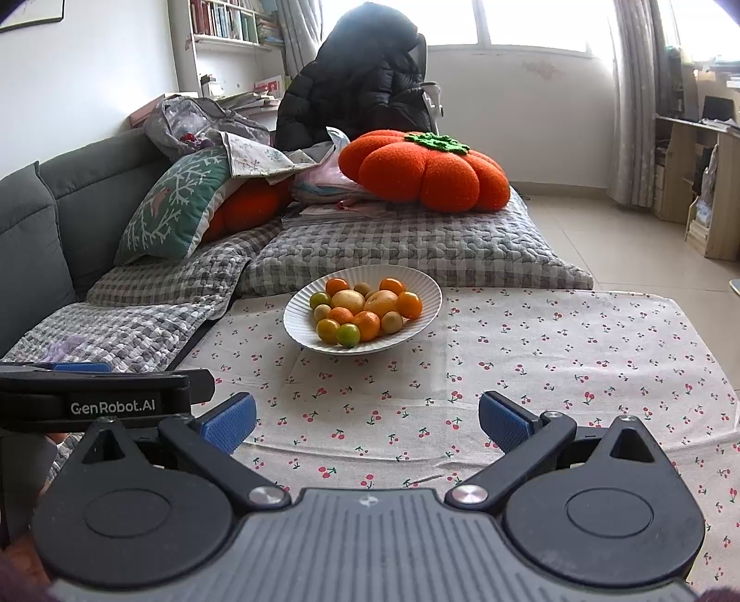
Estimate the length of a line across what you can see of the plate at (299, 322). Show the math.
True size ≈ 20.8 cm
Opposite edges: (285, 327), (440, 293)
Apparent size = √((440 − 285)² + (327 − 293)²) = 159 px
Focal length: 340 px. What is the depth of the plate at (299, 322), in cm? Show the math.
Distance = focal length × true size / apparent size = 340 × 20.8 / 159 = 44.5 cm
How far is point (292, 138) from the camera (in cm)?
114.6
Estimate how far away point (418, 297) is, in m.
0.47
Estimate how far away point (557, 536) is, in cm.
4.1
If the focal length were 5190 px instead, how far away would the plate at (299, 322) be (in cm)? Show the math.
Distance = focal length × true size / apparent size = 5190 × 20.8 / 159 = 678.9 cm
